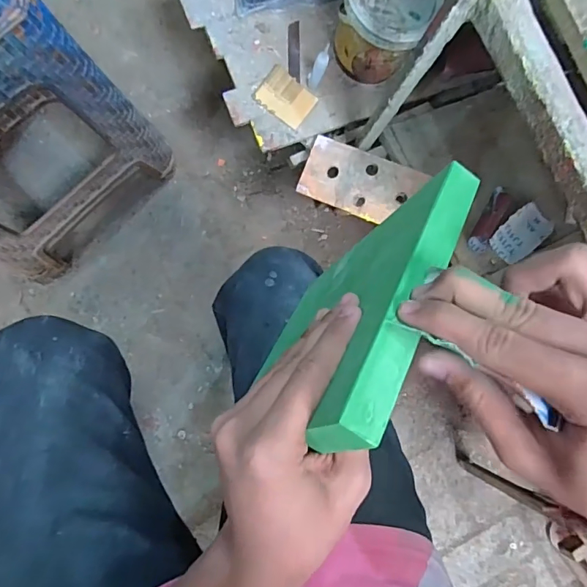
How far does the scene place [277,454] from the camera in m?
0.198

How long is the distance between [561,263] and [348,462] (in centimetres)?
13.4

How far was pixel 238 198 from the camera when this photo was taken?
3.158 feet

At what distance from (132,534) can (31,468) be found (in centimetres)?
9.8

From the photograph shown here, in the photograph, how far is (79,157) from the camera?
935 millimetres

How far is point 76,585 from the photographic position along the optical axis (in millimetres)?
323

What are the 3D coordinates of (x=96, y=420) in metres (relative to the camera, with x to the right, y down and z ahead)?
(-0.172, 0.111, 0.402)

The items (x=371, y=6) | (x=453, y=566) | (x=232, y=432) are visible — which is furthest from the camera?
(x=453, y=566)

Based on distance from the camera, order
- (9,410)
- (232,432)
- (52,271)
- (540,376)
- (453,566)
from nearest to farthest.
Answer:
(540,376), (232,432), (9,410), (52,271), (453,566)

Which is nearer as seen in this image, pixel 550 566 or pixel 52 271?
pixel 52 271

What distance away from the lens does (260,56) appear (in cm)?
68.4

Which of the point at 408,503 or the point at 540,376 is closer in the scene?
the point at 540,376

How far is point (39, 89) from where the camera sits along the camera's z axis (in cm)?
52.2

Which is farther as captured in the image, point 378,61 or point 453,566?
point 453,566

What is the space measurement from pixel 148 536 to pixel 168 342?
0.594 m

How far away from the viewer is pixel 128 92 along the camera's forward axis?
3.123ft

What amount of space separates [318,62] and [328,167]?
0.142 m

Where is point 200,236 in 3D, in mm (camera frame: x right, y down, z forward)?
(-189, -118, 937)

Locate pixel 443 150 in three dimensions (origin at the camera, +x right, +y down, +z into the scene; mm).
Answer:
(226, -216, 691)

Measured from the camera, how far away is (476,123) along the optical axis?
0.687 metres

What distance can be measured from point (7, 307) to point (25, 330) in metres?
0.564

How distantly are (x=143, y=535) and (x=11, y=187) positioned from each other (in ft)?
2.749

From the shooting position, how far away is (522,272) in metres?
0.205
